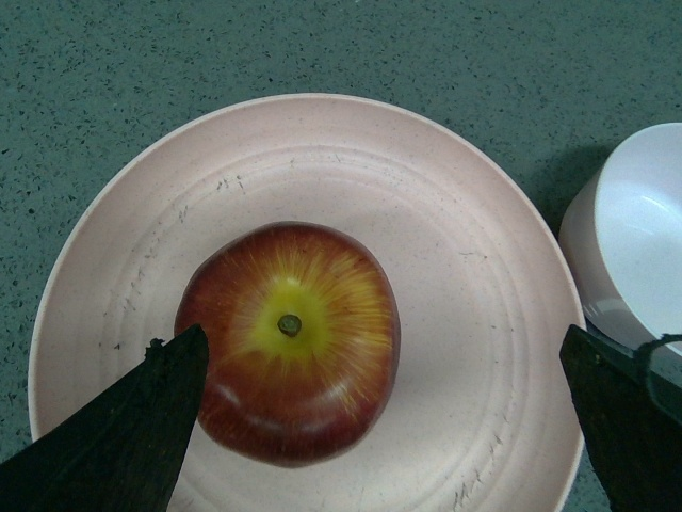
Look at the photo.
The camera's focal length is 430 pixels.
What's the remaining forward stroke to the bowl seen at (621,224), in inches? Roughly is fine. 5 in ahead.
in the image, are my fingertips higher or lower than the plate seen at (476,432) The fingertips are higher in the image.
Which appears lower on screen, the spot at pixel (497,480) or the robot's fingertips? In the frame, the spot at pixel (497,480) appears lower than the robot's fingertips.
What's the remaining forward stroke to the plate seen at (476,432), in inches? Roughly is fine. 2 in ahead.
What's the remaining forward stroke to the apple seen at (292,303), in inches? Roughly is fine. 1 in ahead.
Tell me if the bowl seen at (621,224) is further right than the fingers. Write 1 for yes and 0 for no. 1
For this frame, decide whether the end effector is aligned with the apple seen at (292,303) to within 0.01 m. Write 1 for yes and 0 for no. 0
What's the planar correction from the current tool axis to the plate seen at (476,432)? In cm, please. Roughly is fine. It's 5 cm to the right and 10 cm down.
